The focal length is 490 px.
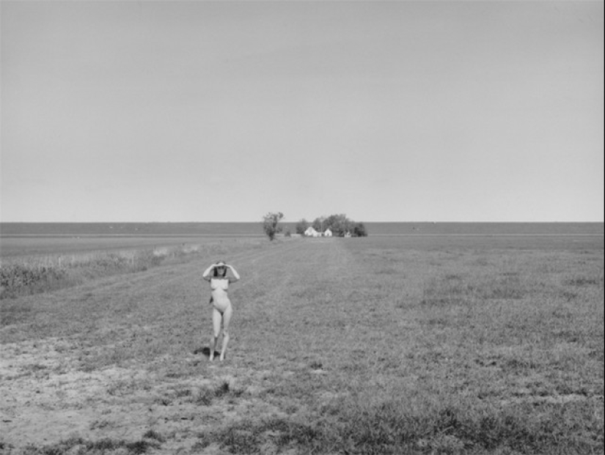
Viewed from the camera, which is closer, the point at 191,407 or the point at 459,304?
the point at 191,407

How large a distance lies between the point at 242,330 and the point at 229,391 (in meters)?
5.68

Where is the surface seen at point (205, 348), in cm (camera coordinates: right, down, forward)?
(-243, 304, 1220)

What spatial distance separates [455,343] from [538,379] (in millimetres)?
3169

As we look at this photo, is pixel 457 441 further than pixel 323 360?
No

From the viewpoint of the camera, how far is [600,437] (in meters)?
7.06

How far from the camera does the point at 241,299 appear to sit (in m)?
21.2

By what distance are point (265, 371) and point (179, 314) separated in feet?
26.2

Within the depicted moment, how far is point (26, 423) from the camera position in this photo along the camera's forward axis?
7.32 metres

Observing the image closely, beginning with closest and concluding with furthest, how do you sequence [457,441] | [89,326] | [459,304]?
[457,441]
[89,326]
[459,304]

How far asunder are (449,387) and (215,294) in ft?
16.7

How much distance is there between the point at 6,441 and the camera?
21.9ft

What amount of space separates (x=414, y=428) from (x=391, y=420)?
428mm

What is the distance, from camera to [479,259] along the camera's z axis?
159 feet

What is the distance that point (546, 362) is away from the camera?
35.3 feet

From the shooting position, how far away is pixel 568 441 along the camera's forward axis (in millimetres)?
6898

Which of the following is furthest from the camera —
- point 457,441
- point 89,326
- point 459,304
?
point 459,304

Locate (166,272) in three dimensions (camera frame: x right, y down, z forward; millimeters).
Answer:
(-9364, 3121, 33312)

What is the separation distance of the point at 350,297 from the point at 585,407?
45.8ft

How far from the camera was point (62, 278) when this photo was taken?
2666 centimetres

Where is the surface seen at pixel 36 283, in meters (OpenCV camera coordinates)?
(-13.24, 2.81, 24.14)

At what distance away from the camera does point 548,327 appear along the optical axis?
1459cm

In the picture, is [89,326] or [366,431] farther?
[89,326]
